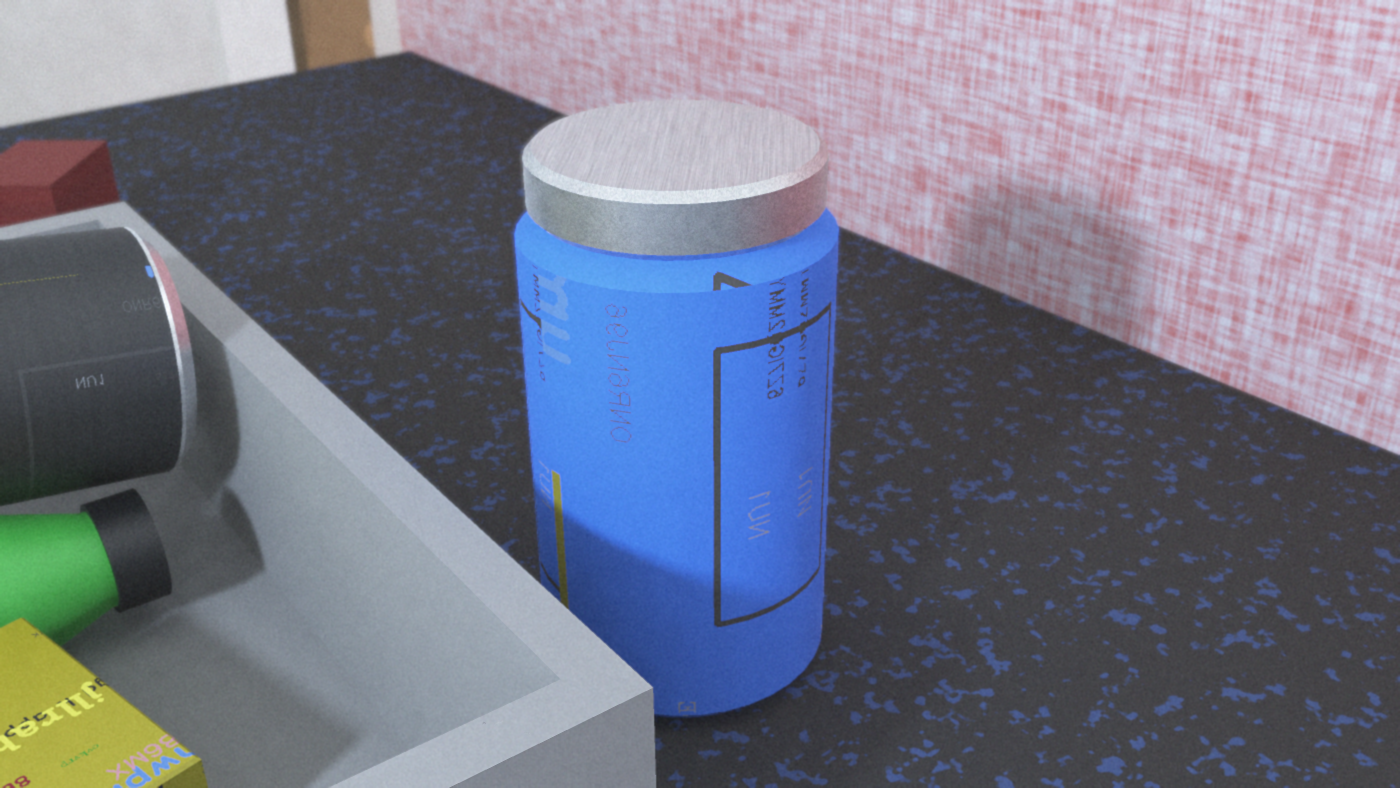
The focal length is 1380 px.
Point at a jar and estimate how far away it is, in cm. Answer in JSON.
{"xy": [682, 388], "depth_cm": 29.0}
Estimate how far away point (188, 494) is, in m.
0.43
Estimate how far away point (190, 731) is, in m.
0.33
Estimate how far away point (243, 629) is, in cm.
36.8
